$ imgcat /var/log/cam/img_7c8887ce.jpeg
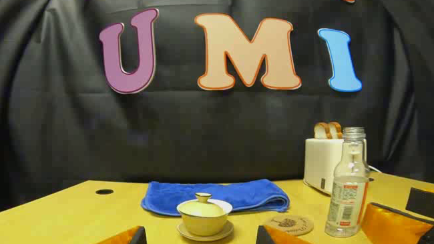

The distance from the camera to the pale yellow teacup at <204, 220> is 27.3 cm.
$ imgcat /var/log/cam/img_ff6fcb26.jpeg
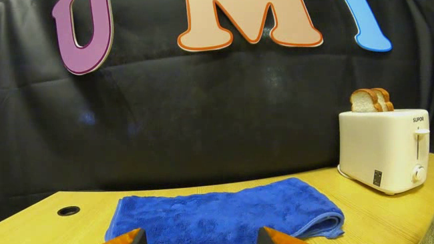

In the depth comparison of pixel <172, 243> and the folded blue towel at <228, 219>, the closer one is pixel <172, 243>.
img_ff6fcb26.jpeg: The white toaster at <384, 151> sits 27.7 cm from the camera.
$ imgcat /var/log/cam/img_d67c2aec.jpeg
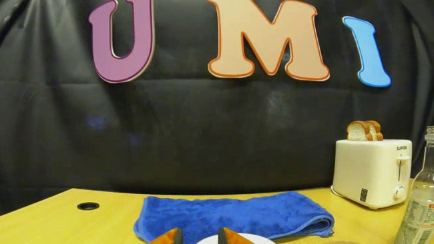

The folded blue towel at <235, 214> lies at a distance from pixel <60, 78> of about 63.5 cm.
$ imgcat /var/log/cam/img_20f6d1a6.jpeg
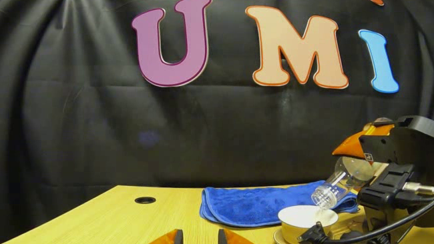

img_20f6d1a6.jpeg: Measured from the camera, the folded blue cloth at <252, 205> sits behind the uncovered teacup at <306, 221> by 12.9 cm.
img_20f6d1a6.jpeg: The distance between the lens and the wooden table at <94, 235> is 25.1 cm.
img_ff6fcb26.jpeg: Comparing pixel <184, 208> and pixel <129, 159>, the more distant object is pixel <129, 159>.
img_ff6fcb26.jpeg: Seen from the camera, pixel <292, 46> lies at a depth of 45.2 cm.
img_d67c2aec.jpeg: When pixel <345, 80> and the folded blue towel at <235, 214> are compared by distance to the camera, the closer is the folded blue towel at <235, 214>.
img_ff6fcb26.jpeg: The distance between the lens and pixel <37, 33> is 41.4 cm.
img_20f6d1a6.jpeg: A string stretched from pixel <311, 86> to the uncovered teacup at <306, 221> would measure 49.7 cm.
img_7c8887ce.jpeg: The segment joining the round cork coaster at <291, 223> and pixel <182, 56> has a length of 63.3 cm.
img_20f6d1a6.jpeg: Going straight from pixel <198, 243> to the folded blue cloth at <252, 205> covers 14.8 cm.
